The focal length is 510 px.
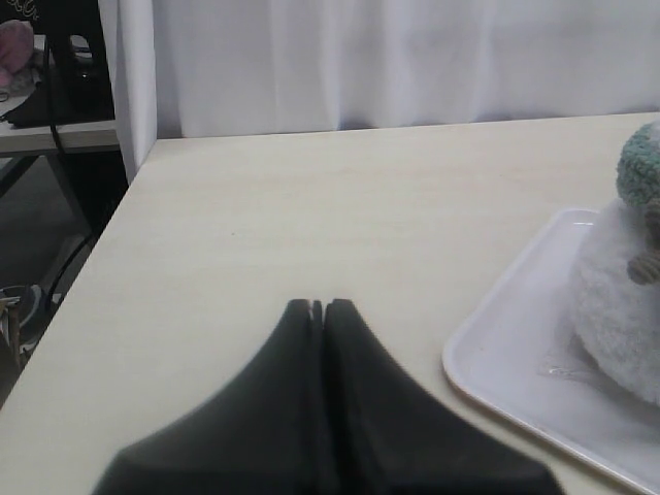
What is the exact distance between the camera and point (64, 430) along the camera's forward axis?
32.1 cm

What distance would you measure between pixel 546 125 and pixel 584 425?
0.459 m

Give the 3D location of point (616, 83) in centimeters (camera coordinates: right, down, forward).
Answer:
(36.8, -18.1, 65.6)

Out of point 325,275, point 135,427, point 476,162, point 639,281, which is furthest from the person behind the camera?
point 476,162

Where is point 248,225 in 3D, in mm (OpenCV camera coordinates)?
(-80, 1, 505)

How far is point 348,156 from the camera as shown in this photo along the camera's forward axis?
62.0 centimetres

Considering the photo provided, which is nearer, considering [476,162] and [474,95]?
[476,162]

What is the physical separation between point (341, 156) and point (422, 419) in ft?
1.849

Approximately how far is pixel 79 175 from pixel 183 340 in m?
0.543

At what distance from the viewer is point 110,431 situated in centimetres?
31.9

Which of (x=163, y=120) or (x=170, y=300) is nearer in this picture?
(x=170, y=300)

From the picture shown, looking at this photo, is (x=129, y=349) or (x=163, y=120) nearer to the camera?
(x=129, y=349)

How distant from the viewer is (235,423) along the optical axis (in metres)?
0.064

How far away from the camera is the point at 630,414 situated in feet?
0.972

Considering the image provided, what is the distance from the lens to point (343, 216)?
507 millimetres

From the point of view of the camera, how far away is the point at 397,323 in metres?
0.378

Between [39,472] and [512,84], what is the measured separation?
0.634 metres

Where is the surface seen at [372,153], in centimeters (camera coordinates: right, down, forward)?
(5.5, -8.8, 62.4)

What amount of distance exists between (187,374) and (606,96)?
24.32 inches

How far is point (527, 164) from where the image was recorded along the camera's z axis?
0.573 meters

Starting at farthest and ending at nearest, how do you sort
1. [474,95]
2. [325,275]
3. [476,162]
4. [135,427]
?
[474,95] > [476,162] > [325,275] > [135,427]

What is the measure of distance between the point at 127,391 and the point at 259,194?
262mm

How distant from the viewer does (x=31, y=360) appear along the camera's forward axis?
0.376 metres
